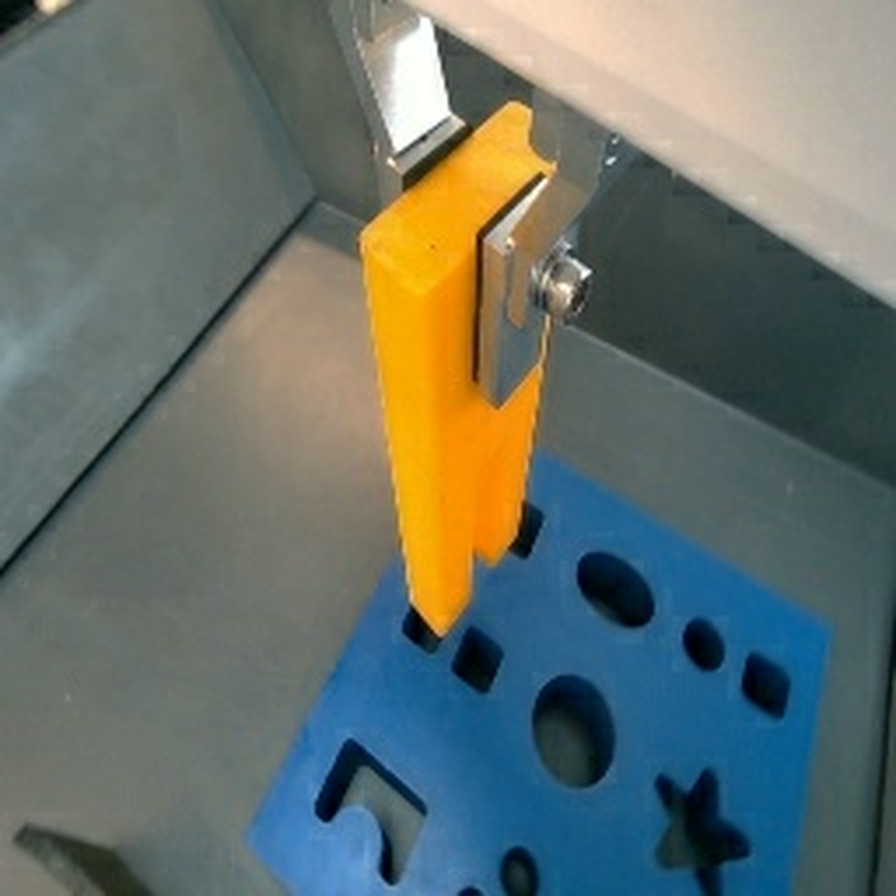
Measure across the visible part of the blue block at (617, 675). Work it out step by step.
Real size ≈ 26.1 cm
Edge pixels: (334, 675), (820, 675)
Size in the image = 820 - 334 = 486 px
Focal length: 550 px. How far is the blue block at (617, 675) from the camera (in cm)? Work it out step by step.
Distance from the camera = focal length * real size / size in the image = 550 * 26.1 / 486 = 29.5 cm
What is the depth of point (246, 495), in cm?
40.7
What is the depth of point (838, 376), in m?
0.377
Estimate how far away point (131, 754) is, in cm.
33.0
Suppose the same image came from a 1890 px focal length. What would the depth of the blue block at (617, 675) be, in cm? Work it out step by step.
Distance from the camera = focal length * real size / size in the image = 1890 * 26.1 / 486 = 101.5 cm
